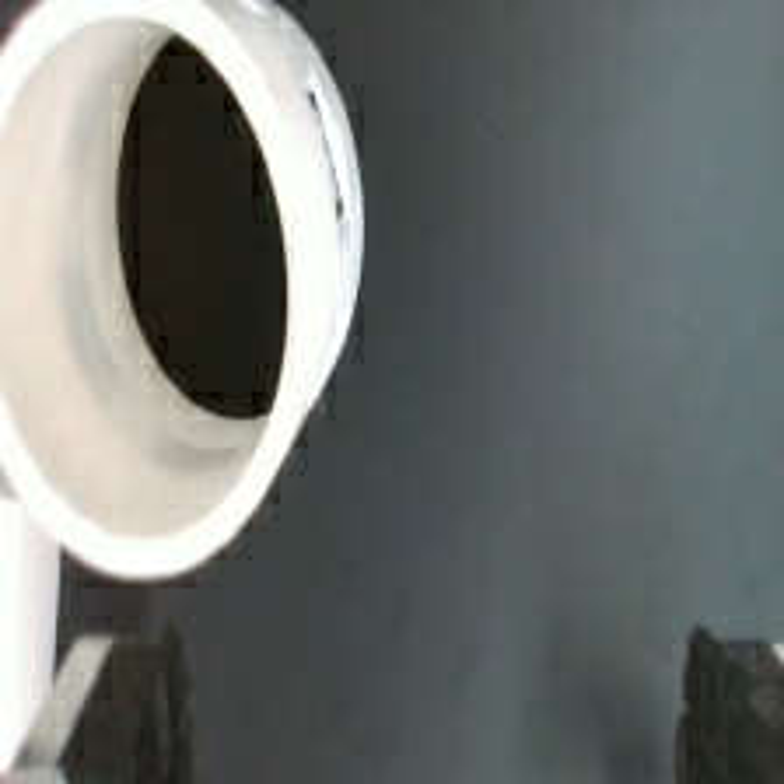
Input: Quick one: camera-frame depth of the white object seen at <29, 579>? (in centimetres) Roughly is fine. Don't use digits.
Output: twenty centimetres
